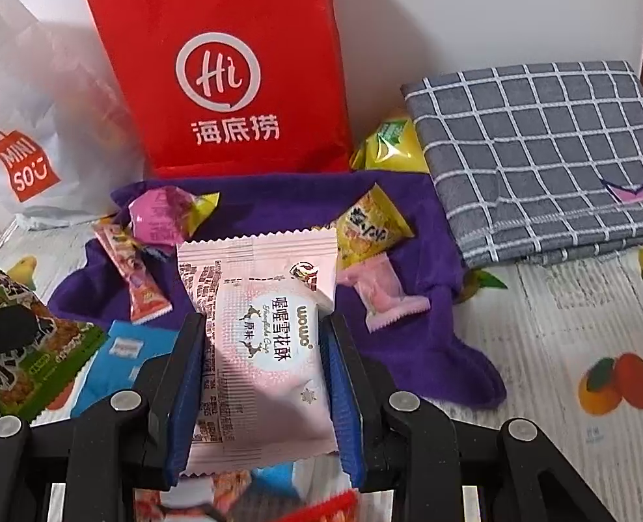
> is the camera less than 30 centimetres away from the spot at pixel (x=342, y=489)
Yes.
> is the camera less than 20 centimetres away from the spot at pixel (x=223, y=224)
No.
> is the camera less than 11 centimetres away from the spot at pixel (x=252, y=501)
No.
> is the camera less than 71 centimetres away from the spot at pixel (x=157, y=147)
Yes.
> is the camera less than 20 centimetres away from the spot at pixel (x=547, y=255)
No.
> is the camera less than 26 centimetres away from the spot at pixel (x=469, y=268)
No.
